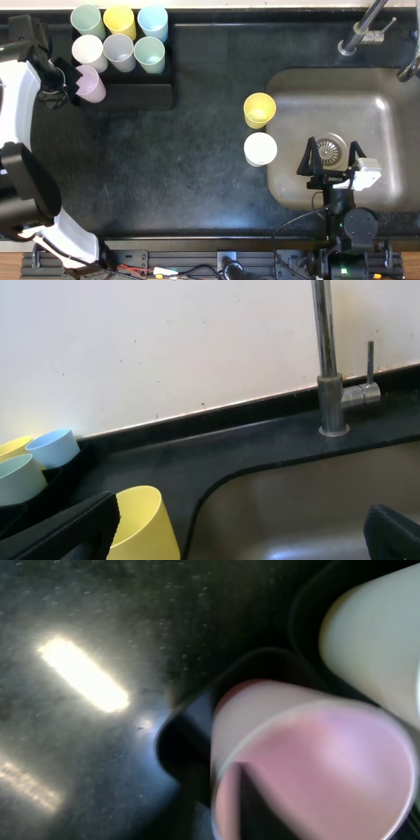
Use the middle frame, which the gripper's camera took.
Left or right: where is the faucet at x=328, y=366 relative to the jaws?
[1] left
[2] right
2
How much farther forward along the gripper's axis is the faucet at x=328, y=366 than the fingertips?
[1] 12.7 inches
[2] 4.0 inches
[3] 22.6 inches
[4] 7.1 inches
1
